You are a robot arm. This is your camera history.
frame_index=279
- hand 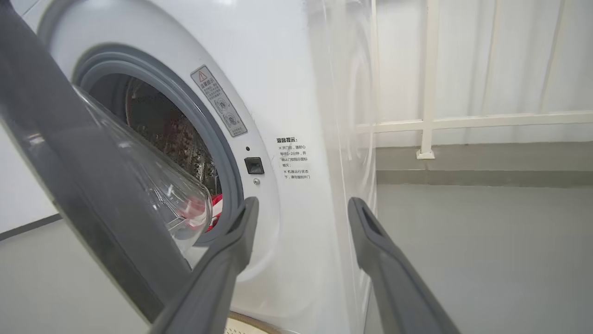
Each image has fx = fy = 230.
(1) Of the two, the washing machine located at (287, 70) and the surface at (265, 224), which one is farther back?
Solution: The surface at (265, 224)
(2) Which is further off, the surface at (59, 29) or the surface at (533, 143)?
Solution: The surface at (533, 143)
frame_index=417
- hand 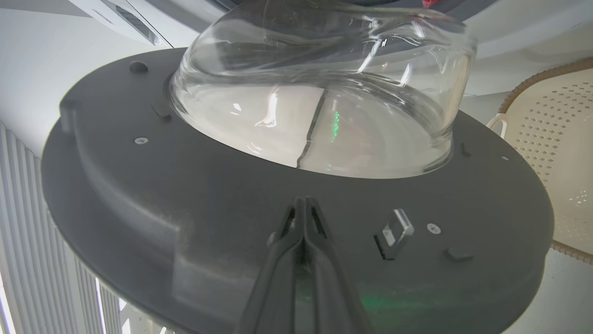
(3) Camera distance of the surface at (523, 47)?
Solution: About 11.2 in
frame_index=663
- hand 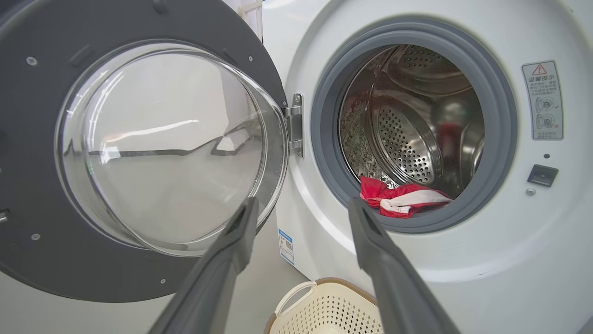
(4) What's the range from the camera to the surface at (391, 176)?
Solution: About 30.8 in
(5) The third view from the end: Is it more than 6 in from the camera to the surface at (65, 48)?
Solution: Yes
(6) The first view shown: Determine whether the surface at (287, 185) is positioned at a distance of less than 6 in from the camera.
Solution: No
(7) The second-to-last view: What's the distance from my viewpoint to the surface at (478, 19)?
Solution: About 10.2 in
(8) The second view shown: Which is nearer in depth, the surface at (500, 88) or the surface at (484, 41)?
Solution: The surface at (484, 41)
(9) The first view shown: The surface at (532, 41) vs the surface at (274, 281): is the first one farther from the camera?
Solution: Yes
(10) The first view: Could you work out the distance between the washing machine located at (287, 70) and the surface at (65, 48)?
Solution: About 14.1 in
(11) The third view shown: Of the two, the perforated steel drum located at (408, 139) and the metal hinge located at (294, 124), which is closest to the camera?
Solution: The metal hinge
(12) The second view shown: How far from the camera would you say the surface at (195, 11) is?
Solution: About 12.0 in
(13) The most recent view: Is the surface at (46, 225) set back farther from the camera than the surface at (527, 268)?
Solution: No
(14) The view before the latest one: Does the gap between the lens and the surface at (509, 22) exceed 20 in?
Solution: No
